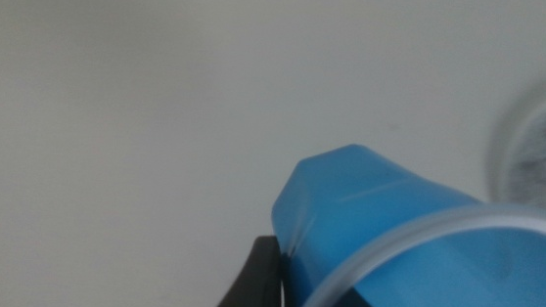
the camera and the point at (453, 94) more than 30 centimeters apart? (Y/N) N
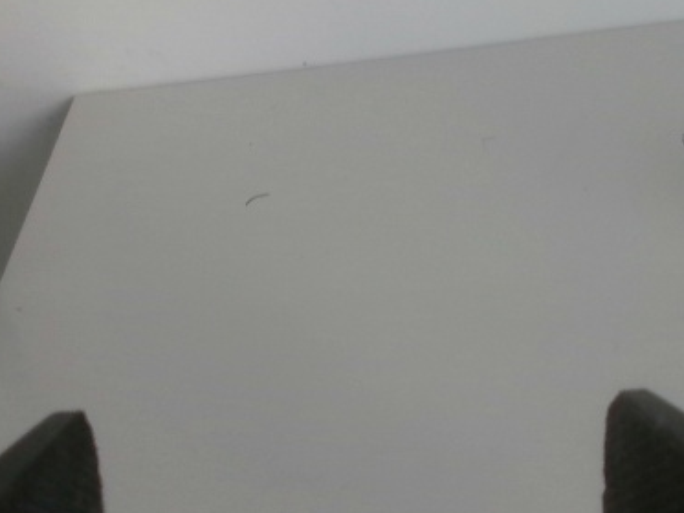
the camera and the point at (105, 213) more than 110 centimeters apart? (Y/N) N
